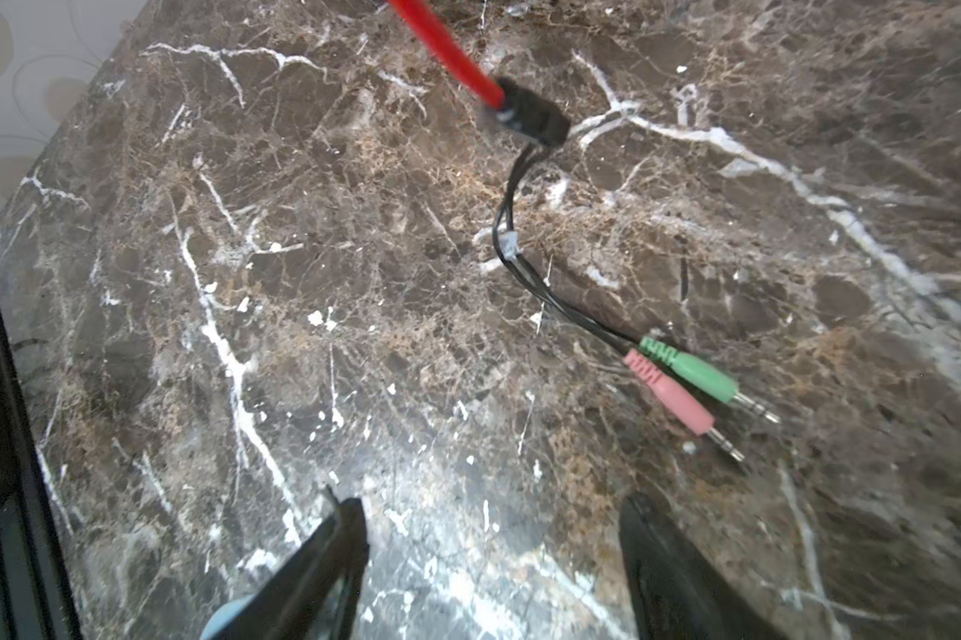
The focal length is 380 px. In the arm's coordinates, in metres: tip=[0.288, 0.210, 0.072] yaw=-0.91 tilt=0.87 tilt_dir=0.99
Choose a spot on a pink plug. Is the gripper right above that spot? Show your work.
Pink plug: pixel (681, 403)
Spot straight below the gripper: (546, 487)
Gap right in the image ≈ 0.052 m
Gap up in the image ≈ 0.028 m
Image right, in the arm's axes = (cos(yaw), sin(yaw)) = (cos(-0.91), sin(-0.91)) = (0.614, -0.790)
Image up, in the arm's axes = (-sin(yaw), cos(yaw)) = (0.790, 0.614)
Move = gap right × image right + gap up × image up = 0.052 × (0.614, -0.790) + 0.028 × (0.790, 0.614) = (0.054, -0.024) m
New position = tip + move = (0.288, 0.210) + (0.054, -0.024) = (0.342, 0.186) m
Length of the move = √(0.054² + (-0.024)²) = 0.059 m
Lined up (within 0.02 m)? 0.059 ≥ 0.02, so no
